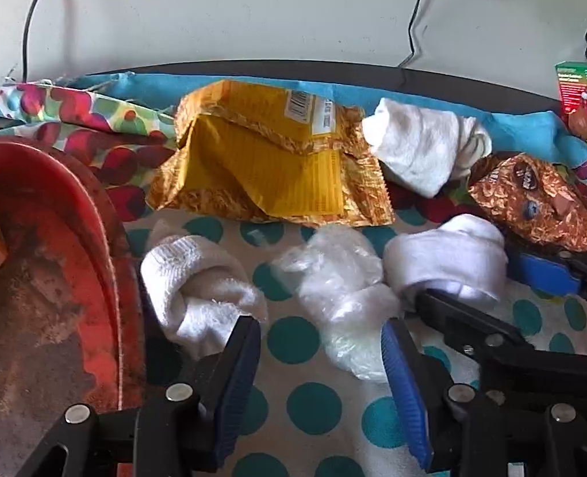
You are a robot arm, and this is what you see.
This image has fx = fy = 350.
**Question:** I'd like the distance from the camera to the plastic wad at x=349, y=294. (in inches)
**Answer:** 5.7 inches

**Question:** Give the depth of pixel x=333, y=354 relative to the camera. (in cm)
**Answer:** 15.0 centimetres

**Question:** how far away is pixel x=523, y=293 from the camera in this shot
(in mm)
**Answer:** 184 millimetres

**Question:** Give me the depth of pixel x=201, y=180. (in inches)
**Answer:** 6.6 inches

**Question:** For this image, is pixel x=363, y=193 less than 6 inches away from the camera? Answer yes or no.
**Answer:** No

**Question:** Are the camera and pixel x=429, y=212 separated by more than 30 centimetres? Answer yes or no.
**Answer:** No

